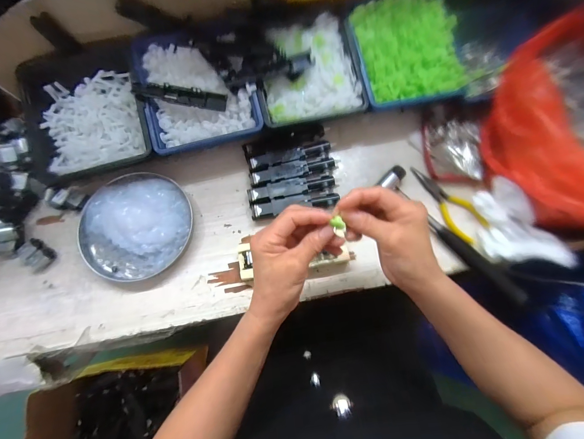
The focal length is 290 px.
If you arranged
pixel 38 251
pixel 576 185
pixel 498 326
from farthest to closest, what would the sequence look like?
pixel 38 251
pixel 576 185
pixel 498 326

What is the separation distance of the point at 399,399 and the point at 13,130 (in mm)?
661

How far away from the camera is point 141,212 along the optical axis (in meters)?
0.374

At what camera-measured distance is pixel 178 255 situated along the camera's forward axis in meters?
0.389

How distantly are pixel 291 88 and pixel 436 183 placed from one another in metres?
0.246

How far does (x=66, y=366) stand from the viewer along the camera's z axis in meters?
0.397

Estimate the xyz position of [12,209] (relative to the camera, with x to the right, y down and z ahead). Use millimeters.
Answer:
(-368, -13, 382)

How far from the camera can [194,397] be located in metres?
0.272

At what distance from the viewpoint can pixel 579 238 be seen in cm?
37.2

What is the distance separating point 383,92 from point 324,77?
8.6 cm

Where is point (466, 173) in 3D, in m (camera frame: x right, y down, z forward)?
(0.253, -0.066, 0.419)

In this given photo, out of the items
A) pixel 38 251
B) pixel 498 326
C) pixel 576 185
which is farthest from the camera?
pixel 38 251

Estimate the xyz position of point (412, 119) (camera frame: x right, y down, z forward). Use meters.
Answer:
(0.187, -0.155, 0.450)

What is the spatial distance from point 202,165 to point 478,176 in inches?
15.77

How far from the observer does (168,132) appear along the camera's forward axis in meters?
0.386

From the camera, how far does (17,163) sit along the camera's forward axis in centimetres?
38.1

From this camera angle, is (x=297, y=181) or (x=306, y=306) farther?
(x=306, y=306)

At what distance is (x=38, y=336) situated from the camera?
0.365 m

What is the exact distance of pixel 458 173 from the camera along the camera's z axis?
0.423 metres

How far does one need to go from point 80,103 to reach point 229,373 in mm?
407

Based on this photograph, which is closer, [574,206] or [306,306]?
[574,206]

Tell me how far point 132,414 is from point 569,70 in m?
1.057
